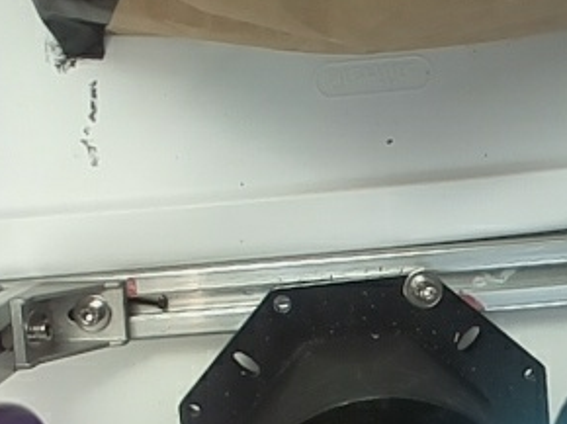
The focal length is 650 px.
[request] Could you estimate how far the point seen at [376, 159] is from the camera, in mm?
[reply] 282 millimetres
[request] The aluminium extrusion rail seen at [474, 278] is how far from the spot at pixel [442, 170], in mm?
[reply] 49 millimetres
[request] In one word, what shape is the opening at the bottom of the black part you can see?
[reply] Round
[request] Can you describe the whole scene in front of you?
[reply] A silver metal rail runs across a white surface, with a metal bracket bolted on at the left and a black part with several holes mounted at the lower middle. Along the top there is something brown with a dark grey or black patch at its left end, and there are dark marks on the white surface below it.
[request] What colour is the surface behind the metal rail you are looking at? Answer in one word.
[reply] White
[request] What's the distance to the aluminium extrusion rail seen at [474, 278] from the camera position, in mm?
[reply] 279 millimetres
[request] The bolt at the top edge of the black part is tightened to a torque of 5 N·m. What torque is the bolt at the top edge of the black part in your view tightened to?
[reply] It is tightened to 5 N·m.
